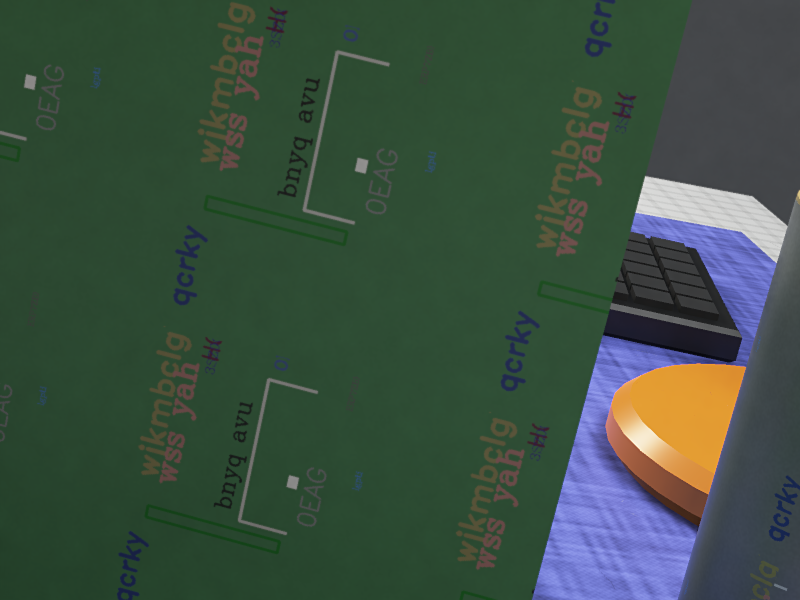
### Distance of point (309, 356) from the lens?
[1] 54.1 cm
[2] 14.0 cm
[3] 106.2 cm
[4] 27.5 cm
4

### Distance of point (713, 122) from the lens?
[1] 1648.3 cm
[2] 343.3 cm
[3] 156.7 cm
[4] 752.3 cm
2

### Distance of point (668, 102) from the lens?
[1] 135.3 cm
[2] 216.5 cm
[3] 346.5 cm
3

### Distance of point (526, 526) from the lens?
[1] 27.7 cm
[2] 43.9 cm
1

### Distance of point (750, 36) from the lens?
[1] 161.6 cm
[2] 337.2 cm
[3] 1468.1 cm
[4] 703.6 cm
2

